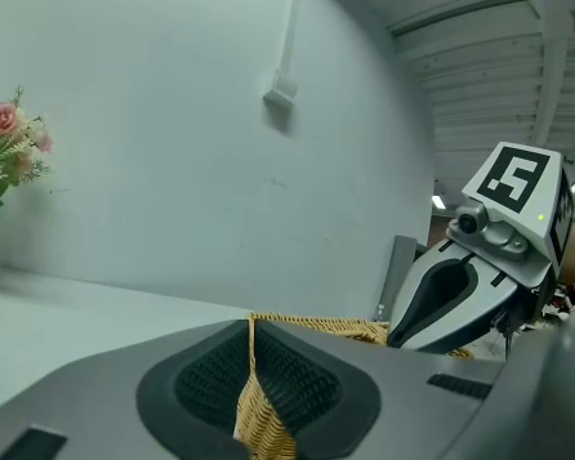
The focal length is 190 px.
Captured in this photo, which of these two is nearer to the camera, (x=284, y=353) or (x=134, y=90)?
(x=284, y=353)

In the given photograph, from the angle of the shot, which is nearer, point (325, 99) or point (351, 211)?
point (325, 99)

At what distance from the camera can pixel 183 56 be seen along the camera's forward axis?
342 millimetres

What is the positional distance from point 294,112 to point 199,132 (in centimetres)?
32.9

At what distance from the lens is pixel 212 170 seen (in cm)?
44.0

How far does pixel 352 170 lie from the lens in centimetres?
81.8

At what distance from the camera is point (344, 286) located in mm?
890

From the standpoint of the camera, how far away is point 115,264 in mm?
320

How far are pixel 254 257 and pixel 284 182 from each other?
24.3 cm

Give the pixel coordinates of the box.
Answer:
[350, 329]

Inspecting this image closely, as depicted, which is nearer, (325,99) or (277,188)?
(277,188)

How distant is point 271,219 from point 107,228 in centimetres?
42.2

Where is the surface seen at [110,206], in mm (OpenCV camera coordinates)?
(-365, -48, 304)

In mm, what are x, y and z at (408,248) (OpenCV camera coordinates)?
(752, 112, 1154)

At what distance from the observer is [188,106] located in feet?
1.243

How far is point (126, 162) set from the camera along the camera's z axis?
31.4 centimetres

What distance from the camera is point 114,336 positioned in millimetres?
195

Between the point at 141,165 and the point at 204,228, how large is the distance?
0.682ft
